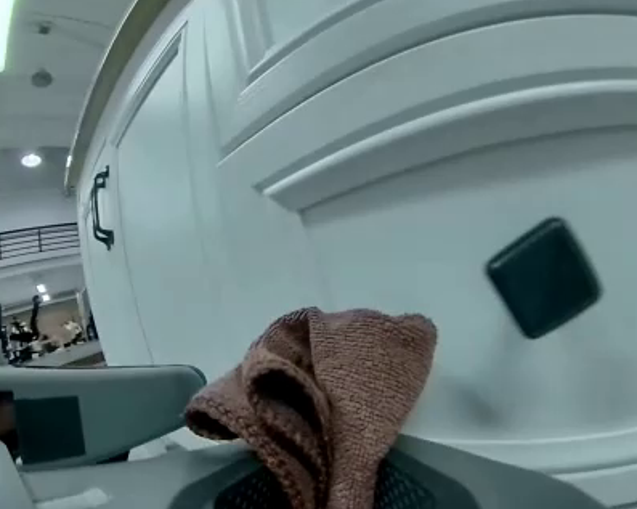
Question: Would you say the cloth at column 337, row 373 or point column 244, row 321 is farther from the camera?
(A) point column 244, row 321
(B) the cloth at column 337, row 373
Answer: A

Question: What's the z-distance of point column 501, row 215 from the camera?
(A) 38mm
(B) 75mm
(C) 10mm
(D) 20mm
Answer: B

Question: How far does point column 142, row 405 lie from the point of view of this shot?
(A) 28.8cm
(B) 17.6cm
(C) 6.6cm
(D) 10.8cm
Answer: C

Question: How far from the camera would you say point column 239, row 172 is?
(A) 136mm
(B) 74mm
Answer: A

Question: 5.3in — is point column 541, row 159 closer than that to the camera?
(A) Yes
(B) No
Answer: A

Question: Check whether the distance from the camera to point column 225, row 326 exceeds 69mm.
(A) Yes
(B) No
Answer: A

